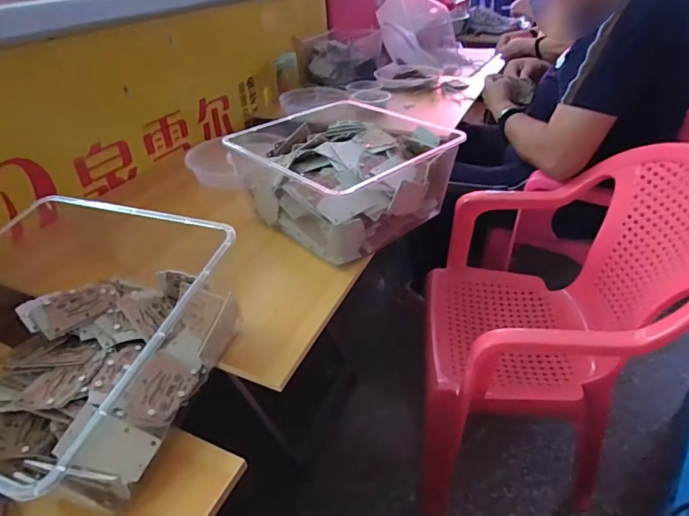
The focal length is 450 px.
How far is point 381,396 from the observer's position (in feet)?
3.849

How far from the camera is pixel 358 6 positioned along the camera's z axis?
5.066ft

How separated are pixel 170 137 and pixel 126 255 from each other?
45.9cm

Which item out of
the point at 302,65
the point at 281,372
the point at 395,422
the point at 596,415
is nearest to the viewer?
the point at 281,372

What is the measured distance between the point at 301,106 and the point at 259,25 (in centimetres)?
23.6

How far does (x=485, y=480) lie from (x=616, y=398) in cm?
41.8

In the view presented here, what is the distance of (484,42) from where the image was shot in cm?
228.4

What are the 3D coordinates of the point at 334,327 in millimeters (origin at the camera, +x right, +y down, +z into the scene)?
(-26, 180, 1155)

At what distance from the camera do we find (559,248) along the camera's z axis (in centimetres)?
109.5

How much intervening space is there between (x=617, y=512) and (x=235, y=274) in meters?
0.889

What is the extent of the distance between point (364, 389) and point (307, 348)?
64.1cm

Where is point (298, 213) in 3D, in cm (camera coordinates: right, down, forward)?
(-7.0, -6.7, 67.5)

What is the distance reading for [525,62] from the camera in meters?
1.113

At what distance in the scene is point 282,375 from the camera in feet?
1.738

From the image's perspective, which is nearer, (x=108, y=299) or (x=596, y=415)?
(x=108, y=299)

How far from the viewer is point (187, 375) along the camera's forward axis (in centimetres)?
50.5

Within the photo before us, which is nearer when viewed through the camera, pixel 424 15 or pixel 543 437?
pixel 543 437

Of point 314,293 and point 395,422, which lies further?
point 395,422

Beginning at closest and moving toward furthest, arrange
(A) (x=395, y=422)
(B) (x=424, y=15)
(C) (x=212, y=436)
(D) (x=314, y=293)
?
(D) (x=314, y=293) → (C) (x=212, y=436) → (A) (x=395, y=422) → (B) (x=424, y=15)

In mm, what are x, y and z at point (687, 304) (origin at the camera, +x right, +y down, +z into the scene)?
(424, 58, 551)

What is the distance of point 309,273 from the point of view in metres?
0.676

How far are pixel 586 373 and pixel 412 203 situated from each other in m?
0.422

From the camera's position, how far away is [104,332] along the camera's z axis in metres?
0.550
